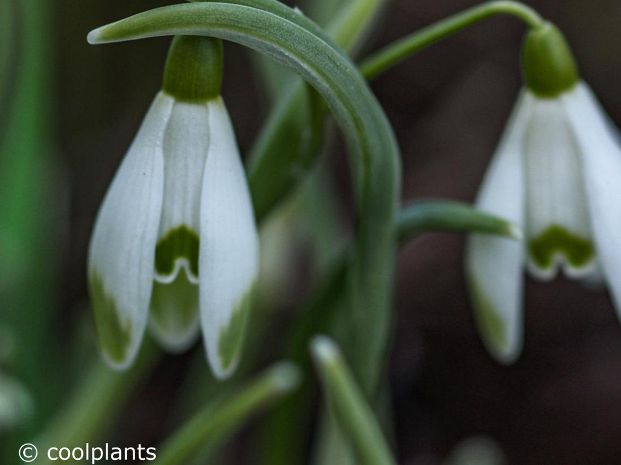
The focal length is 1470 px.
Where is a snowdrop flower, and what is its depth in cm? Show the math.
Position in the image: (177, 224)
Endpoints: (165, 346), (194, 39)
Span in the image = √((194 − 165)² + (346 − 39)²) = 308 px
Real span ≈ 2.5 cm
Depth = focal length × real span ÷ span in the image = 1470 × 2.5 ÷ 308 = 11.9 cm
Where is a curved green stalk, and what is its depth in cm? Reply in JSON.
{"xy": [354, 130], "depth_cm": 12.7}
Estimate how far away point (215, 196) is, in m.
0.119
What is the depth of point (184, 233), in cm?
12.2
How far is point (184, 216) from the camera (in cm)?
12.1
